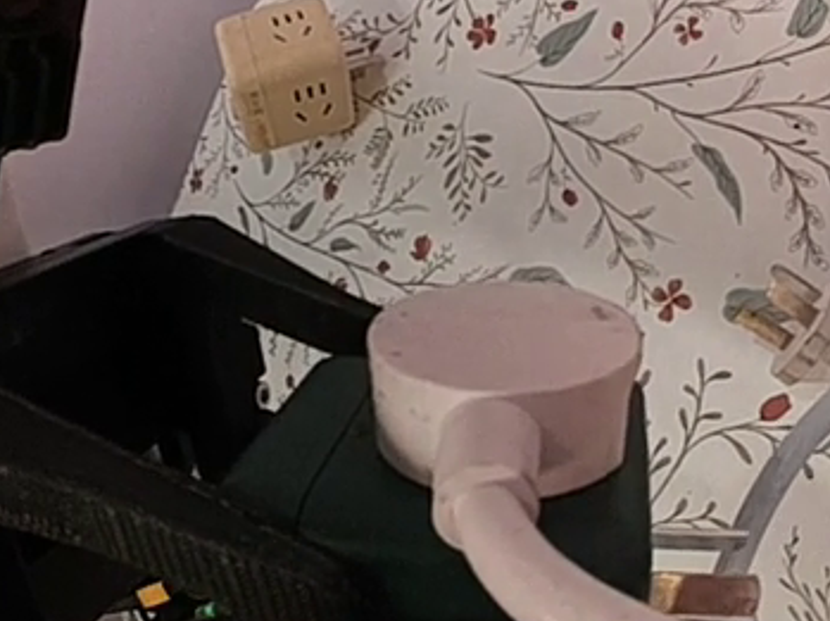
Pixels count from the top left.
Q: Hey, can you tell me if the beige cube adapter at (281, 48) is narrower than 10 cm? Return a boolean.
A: True
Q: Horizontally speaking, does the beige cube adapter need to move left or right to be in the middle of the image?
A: Right
